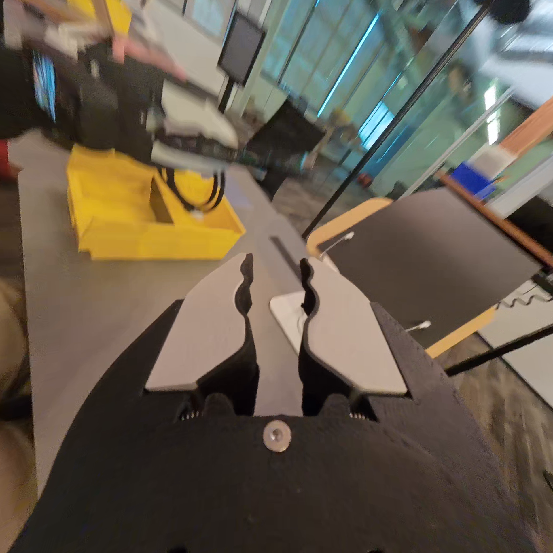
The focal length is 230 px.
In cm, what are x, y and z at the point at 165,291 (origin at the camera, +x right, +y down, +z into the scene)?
(-21.3, 3.0, 44.5)

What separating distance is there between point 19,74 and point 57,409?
33.5 cm

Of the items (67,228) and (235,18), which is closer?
(67,228)

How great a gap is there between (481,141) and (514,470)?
5.380m

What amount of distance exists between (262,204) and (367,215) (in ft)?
1.692

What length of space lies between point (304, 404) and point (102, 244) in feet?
1.501

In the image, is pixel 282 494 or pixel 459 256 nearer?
pixel 282 494

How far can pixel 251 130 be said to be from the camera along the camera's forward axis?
14.551 feet

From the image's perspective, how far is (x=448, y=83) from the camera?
4.078 meters

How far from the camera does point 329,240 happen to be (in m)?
0.529

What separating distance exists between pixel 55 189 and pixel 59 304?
27.3cm

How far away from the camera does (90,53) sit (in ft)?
0.627

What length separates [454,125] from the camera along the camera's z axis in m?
4.399

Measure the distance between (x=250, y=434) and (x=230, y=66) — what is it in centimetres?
202.6

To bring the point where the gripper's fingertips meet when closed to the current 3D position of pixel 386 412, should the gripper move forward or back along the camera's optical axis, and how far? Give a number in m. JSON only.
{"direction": "back", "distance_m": 0.086}

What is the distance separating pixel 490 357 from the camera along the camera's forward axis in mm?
1623

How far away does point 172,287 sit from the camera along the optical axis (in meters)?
0.459

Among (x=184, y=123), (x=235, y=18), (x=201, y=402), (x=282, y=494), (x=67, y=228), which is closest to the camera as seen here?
(x=282, y=494)

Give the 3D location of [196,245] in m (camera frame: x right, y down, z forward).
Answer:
(-0.172, -0.067, 0.497)

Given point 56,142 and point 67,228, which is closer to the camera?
point 67,228

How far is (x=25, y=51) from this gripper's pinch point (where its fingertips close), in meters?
0.245

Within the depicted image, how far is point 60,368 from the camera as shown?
11.54 inches

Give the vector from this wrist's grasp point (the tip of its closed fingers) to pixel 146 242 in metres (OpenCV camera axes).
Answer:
(-0.239, -0.051, 0.284)

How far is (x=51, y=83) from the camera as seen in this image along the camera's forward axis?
0.160 metres

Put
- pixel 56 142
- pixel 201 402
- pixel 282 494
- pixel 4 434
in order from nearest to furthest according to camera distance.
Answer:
pixel 282 494
pixel 201 402
pixel 4 434
pixel 56 142

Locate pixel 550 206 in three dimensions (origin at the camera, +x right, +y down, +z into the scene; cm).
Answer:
(147.5, -37.7, 124.9)

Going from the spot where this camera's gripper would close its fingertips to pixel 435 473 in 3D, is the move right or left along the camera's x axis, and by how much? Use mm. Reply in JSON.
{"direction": "right", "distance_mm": 30}
